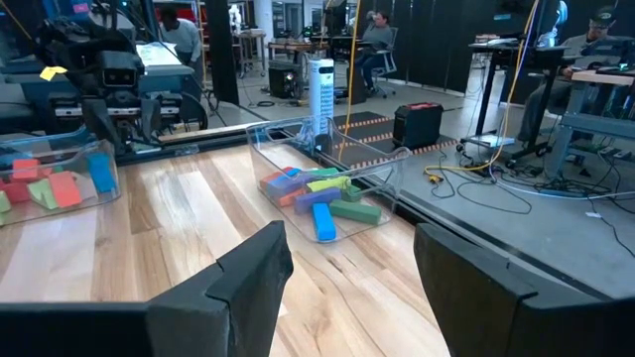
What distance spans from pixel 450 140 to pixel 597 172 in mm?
1373

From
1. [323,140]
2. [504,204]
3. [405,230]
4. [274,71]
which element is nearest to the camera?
[405,230]

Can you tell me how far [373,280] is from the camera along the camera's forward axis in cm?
37.1

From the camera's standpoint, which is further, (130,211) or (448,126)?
(448,126)

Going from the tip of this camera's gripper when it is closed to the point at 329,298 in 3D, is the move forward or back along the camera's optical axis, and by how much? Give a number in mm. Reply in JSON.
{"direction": "forward", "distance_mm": 234}

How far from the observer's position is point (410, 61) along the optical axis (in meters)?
5.369

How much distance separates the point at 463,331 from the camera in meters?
0.077

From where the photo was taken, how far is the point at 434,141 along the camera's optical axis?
3564 mm

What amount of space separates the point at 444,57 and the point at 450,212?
11.280 feet

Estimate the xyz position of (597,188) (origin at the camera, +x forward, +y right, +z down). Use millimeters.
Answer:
(2736, 2354, 86)

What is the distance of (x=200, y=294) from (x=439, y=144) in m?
3.882

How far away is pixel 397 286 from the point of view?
0.363m

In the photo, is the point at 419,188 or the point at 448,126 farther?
the point at 448,126

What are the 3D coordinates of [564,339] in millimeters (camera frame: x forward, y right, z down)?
(50, 37, 25)

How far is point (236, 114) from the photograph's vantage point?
13.839 feet

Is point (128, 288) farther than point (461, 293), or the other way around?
point (128, 288)

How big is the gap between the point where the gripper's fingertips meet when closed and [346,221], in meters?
0.376

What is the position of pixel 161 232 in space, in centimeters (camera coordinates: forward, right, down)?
(44.9, -22.8, 7.5)

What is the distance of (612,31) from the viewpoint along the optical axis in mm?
3321

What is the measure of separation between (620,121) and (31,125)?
11.400ft

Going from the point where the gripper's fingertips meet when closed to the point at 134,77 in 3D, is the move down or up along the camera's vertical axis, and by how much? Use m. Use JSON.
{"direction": "up", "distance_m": 0.182}

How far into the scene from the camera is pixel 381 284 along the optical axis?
0.366m

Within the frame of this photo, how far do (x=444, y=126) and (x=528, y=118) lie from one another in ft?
3.061

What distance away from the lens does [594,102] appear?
2669mm

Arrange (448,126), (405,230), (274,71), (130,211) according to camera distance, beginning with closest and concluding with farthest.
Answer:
(405,230) < (130,211) < (448,126) < (274,71)

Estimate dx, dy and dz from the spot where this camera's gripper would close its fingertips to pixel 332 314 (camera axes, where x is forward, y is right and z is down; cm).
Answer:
(21.5, -0.2, 11.9)

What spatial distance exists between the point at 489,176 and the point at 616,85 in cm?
114.5
